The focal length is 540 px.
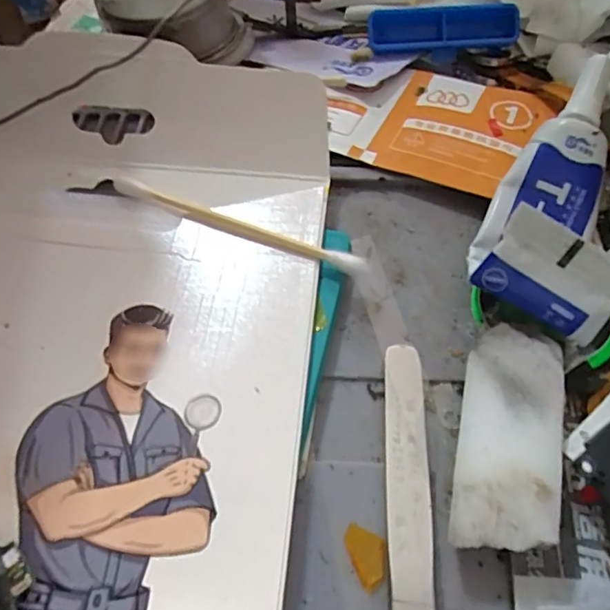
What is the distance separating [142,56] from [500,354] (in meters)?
0.122

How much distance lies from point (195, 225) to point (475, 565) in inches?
4.12

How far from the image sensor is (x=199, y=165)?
0.155 meters

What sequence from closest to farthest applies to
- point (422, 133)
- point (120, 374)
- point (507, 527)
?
point (507, 527) < point (120, 374) < point (422, 133)

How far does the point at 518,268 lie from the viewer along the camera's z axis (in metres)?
0.109

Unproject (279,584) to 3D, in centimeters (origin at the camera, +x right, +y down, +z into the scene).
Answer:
(-0.4, 5.2, 9.9)

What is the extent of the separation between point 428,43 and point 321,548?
163 mm

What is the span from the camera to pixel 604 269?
0.340ft

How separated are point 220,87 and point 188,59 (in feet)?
0.037

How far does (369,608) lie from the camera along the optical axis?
10.3cm

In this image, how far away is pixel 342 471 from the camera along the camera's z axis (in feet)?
0.383

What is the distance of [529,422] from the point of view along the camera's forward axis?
10.3 cm

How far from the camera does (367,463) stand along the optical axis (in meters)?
0.117

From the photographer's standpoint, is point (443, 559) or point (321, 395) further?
point (321, 395)

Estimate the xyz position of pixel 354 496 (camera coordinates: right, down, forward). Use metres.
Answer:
(0.011, 0.041, 0.114)

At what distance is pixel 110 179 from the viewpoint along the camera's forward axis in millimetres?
153

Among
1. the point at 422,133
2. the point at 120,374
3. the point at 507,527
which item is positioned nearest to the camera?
the point at 507,527

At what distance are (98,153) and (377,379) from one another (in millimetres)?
99

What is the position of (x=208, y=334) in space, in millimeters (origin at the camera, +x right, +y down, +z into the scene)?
(-22, 7, 128)

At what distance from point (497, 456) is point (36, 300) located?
111mm

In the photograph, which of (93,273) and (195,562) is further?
(93,273)

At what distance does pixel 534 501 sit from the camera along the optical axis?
9.6cm

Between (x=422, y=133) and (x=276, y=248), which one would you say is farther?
(x=422, y=133)
